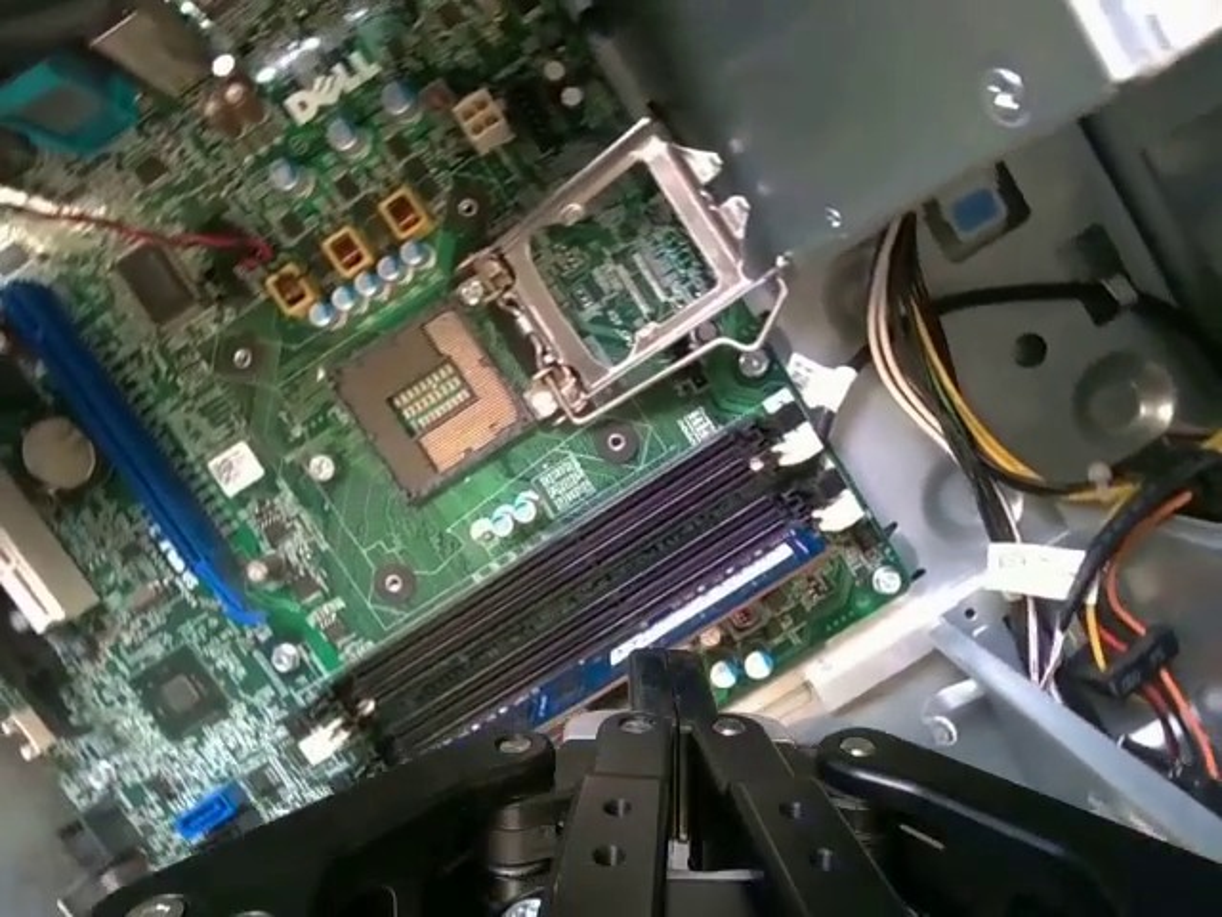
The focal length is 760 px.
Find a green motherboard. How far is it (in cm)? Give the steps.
Pixel: (235, 348)
Edges: (98, 157), (479, 587)
Apparent span = sqrt((479 - 98)^2 + (587 - 157)^2) = 575 px
Real span ≈ 15.6 cm
Distance = focal length * real span / apparent span = 760 * 15.6 / 575 = 20.6 cm
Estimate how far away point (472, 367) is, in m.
0.205
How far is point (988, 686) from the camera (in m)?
0.181
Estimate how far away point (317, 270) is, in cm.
20.5
